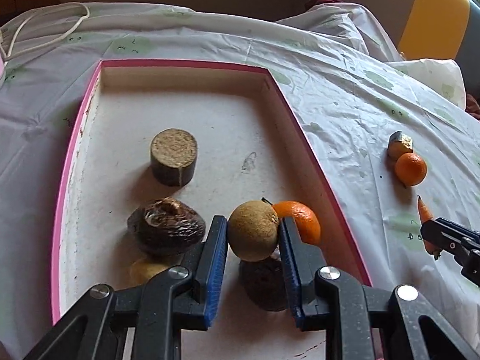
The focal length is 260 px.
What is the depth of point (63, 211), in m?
0.129
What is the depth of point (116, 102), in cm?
23.0
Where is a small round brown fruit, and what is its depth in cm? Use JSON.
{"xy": [252, 224], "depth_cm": 11.3}
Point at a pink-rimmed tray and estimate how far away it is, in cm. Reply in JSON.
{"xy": [252, 359], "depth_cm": 12.3}
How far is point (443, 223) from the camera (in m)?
0.177
